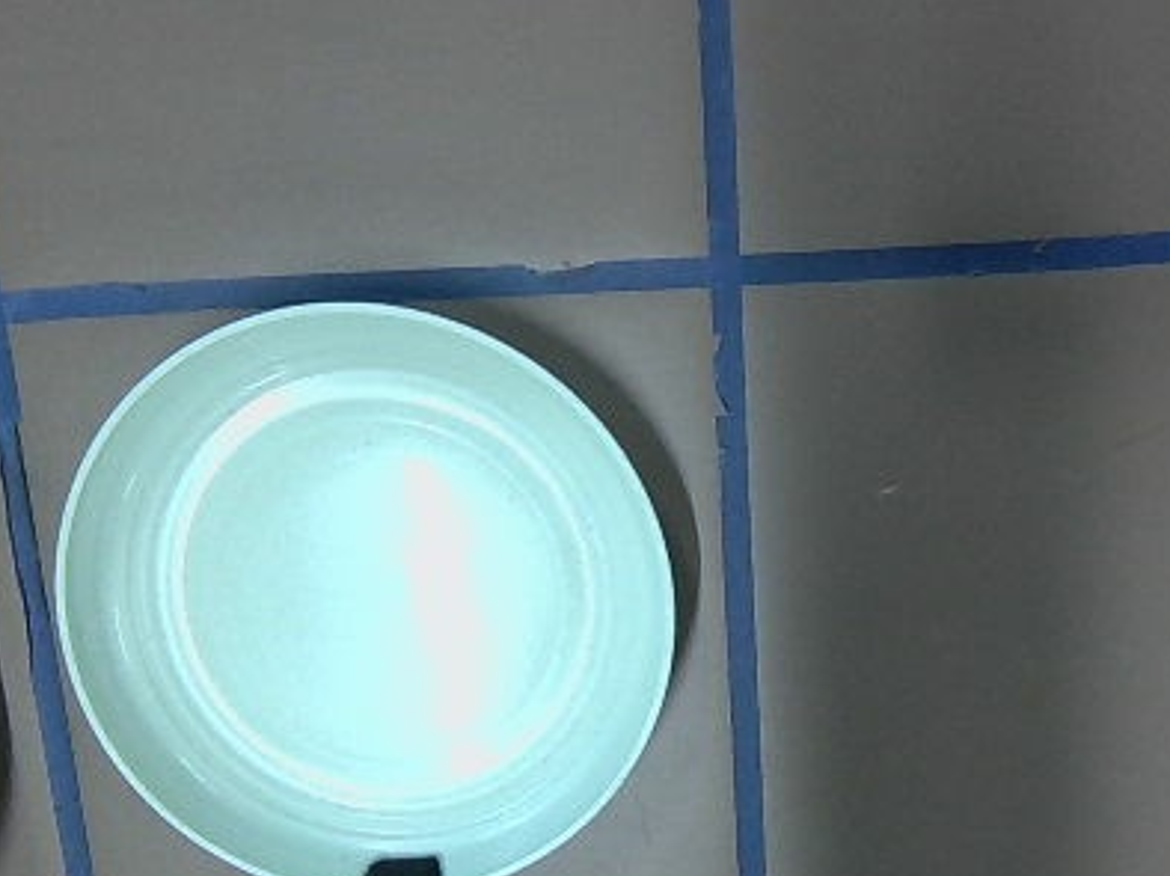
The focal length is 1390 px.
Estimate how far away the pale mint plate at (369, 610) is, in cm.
44.8
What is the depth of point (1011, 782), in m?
0.481
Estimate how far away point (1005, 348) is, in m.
0.447
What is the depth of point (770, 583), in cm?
46.5
